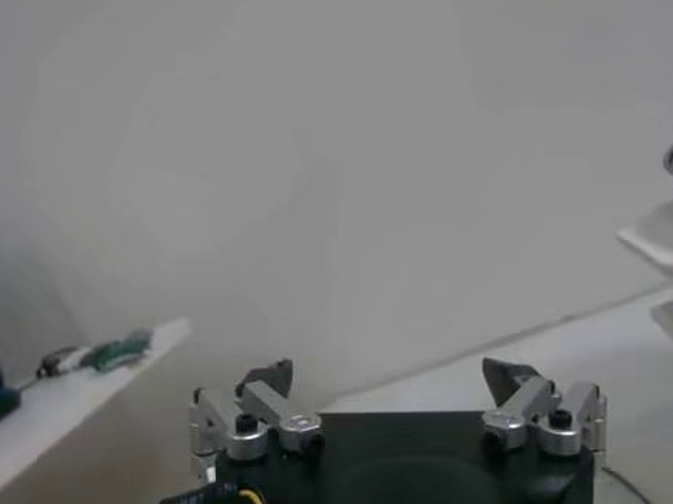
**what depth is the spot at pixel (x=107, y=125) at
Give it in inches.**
26 in

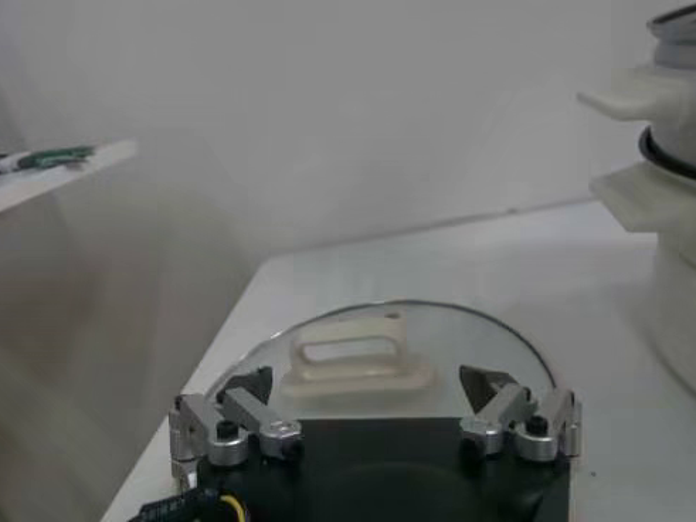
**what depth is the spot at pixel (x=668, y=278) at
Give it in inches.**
11 in

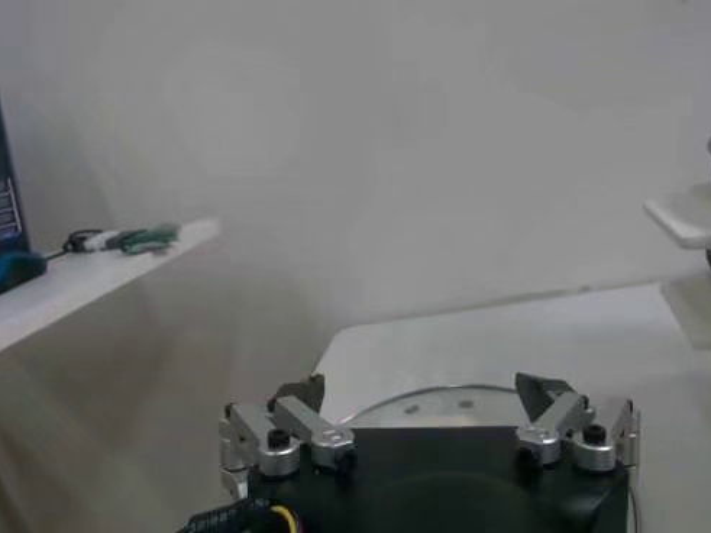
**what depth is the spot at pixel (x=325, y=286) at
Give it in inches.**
29 in

